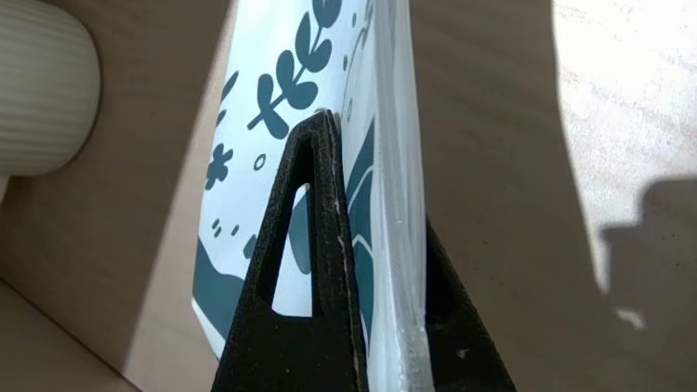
- estimated depth of pixel (81,218) (inches): 12.1
- more distant of pixel (560,161) / pixel (111,53): pixel (111,53)
- pixel (81,218) ↔ pixel (601,100) distance (inches): 9.8
- farthest of pixel (601,100) and pixel (169,103): pixel (169,103)
- pixel (49,10) distance from lens (inches): 11.2
